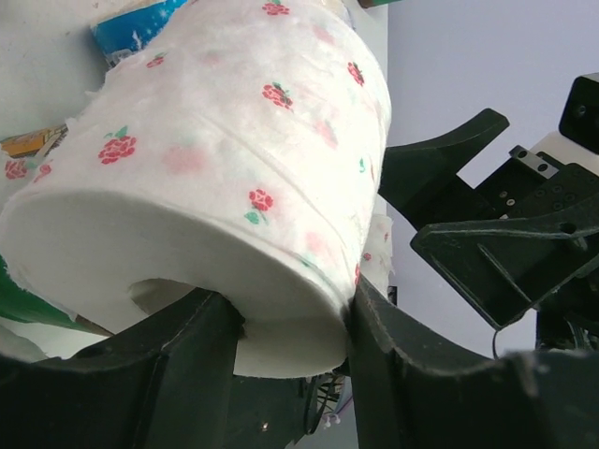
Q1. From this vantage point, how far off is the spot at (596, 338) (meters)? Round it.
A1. 0.31 meters

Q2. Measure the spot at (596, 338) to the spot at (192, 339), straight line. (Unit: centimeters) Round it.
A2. 35 centimeters

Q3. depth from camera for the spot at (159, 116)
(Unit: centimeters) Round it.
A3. 10 centimeters

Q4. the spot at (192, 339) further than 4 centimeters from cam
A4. yep

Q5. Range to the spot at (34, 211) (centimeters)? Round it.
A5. 10 centimeters

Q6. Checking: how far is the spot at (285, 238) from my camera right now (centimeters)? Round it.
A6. 10 centimeters

